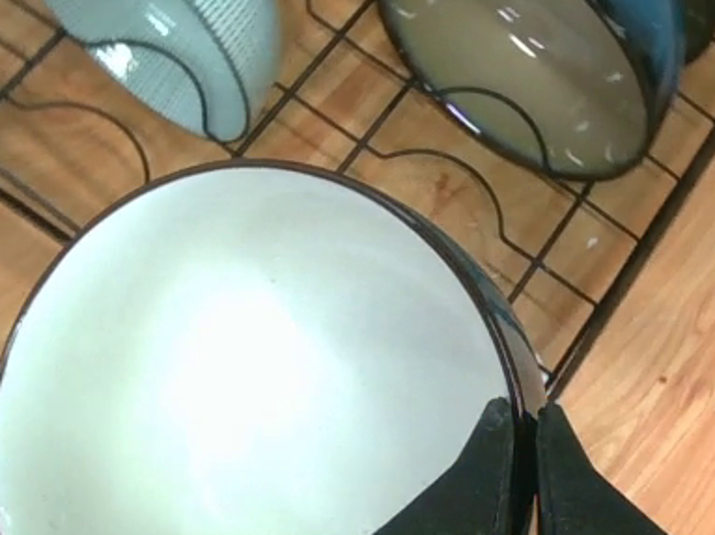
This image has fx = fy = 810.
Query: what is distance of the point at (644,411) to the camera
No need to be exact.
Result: 34cm
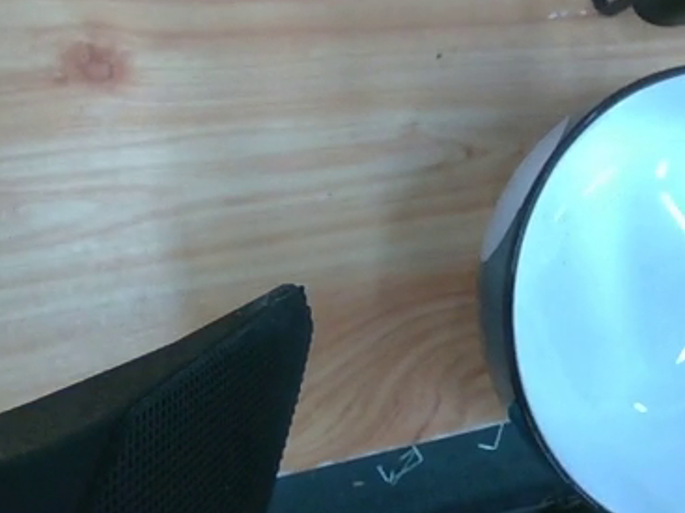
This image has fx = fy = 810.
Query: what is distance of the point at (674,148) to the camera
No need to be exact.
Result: 19cm
